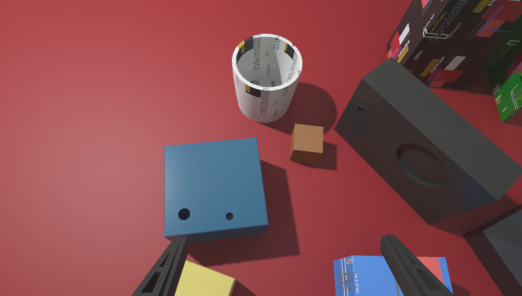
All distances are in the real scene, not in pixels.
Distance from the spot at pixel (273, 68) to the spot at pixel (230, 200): 16 cm
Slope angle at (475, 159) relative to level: 0°
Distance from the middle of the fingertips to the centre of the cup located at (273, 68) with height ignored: 17 cm
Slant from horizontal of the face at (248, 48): 88°
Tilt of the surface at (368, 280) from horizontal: 0°
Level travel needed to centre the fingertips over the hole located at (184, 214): 7 cm
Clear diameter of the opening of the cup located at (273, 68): 6 cm
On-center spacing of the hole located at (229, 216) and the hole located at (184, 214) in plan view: 3 cm
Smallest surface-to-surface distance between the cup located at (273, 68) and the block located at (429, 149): 5 cm
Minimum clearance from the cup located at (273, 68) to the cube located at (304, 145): 2 cm
